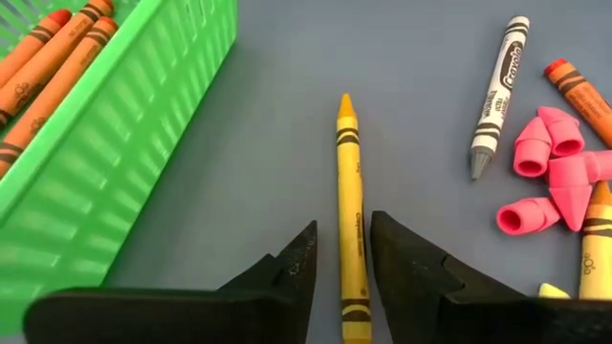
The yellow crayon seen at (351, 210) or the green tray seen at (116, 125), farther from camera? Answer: yellow crayon
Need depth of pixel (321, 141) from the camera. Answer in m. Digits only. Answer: 0.123
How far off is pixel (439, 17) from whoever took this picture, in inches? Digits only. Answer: 5.8
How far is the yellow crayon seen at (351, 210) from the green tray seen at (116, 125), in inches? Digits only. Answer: 2.9
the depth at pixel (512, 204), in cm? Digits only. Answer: 10.4
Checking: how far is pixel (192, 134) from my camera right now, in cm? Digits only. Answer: 12.5
